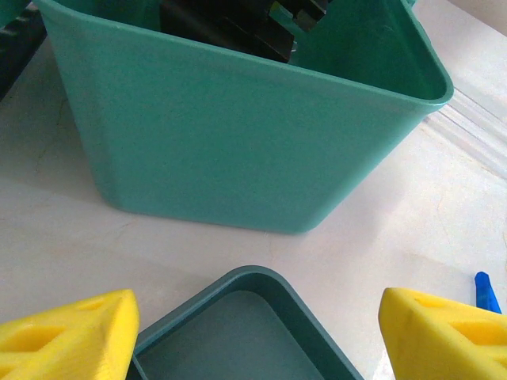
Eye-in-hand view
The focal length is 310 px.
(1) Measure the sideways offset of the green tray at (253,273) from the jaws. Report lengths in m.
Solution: left 0.002
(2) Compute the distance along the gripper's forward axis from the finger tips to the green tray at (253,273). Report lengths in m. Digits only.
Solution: 0.055
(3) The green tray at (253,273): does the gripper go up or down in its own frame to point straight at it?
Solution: down
